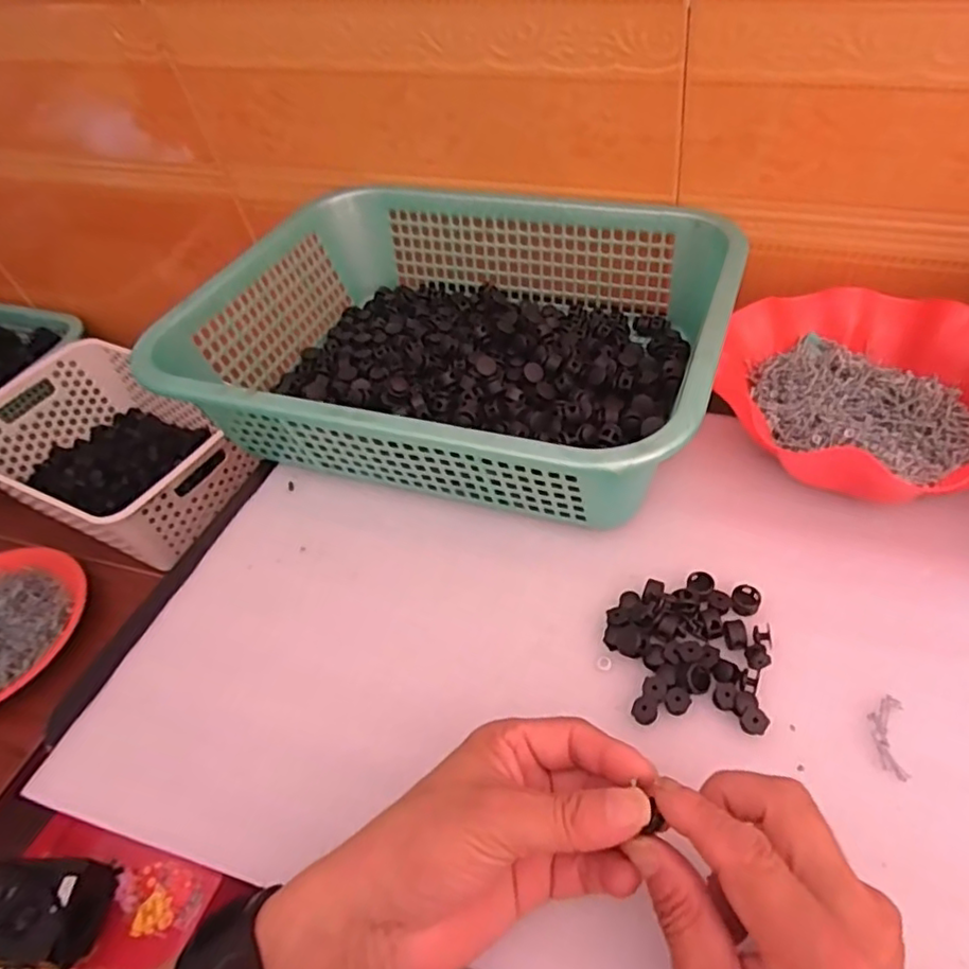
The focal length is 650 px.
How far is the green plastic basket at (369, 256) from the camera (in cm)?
50.3
